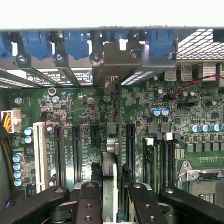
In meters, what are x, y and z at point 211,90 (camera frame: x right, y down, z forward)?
(0.118, -0.025, 0.224)

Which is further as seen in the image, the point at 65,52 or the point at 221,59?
the point at 221,59

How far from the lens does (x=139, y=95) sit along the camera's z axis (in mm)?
216

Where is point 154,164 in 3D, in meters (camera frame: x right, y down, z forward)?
(0.045, 0.056, 0.197)

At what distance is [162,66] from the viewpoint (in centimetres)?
10.6

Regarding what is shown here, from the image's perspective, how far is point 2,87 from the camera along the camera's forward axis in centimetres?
17.4

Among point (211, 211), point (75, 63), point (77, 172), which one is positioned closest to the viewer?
point (211, 211)

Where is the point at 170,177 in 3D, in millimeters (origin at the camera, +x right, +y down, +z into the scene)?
(70, 78, 221)

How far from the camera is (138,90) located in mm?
215

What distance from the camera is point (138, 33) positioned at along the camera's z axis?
10.0cm

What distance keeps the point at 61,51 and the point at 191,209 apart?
101 mm

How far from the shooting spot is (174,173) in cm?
22.1

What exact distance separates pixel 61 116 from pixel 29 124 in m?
0.038

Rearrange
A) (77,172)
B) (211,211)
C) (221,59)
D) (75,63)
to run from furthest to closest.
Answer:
(77,172)
(221,59)
(75,63)
(211,211)

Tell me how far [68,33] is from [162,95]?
155mm

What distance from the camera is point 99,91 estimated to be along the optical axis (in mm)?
211

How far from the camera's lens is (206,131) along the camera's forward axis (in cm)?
22.3

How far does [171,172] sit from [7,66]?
7.91 inches

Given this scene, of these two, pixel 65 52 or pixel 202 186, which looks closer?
pixel 65 52

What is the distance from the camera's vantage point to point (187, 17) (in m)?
0.063

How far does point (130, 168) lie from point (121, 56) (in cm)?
14.8

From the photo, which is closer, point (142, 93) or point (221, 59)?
point (221, 59)

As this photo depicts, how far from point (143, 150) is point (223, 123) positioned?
0.104m
